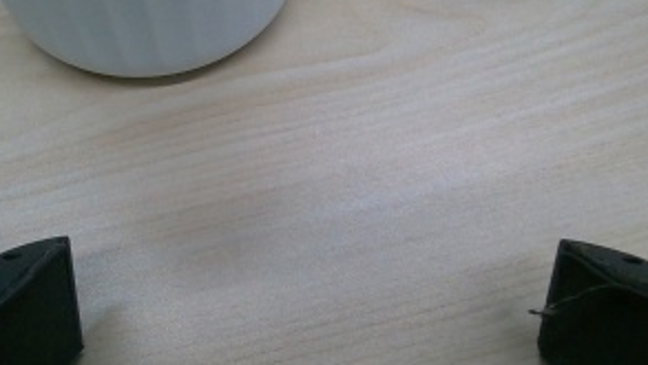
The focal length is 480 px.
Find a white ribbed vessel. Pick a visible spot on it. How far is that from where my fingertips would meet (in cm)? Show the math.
Where the fingertips would meet: at (309, 259), depth ~ 11.2 cm
White ribbed vessel: at (138, 18), depth ~ 10.6 cm
Ahead = object depth - fingertip depth = 10.6 - 11.2 = -0.6 cm
Right of the fingertips ~ -3.9 cm
Down from the fingertips ~ -5.4 cm
Distance = sqrt(ahead**2 + right**2 + down**2) = sqrt((-0.6)**2 + (-3.9)**2 + (-5.4)**2) = 6.7 cm
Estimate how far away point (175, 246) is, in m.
0.107
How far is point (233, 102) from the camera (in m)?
0.123
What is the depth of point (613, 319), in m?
0.066
